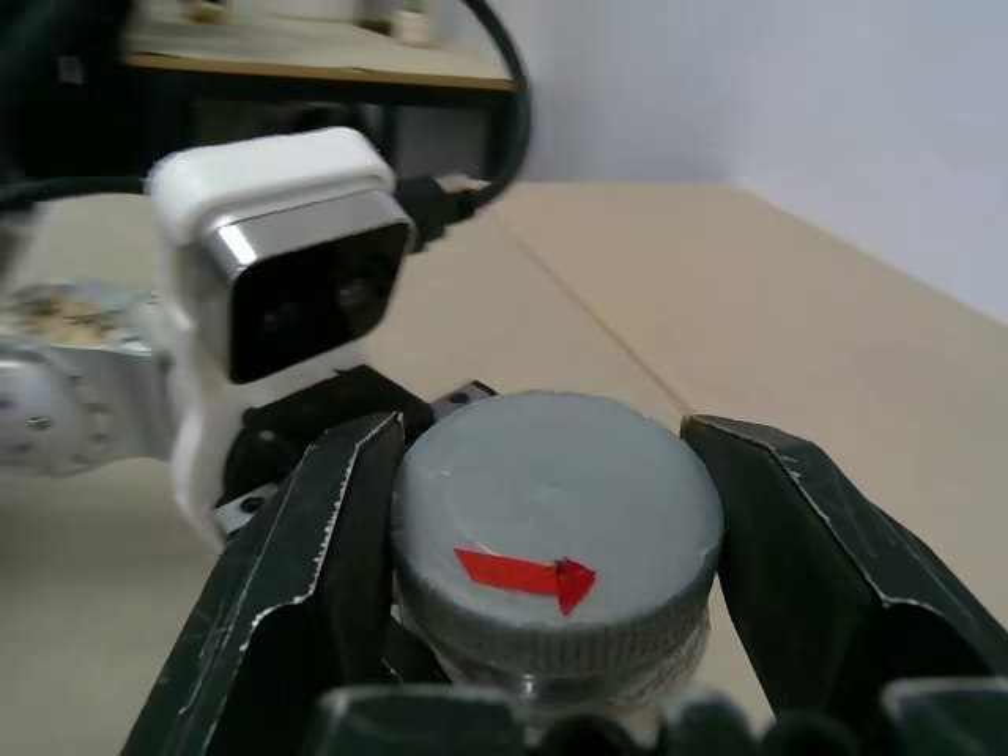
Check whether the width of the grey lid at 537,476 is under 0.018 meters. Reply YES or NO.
NO.
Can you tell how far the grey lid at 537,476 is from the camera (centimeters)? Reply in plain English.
The distance between the lens and the grey lid at 537,476 is 8.6 centimeters.
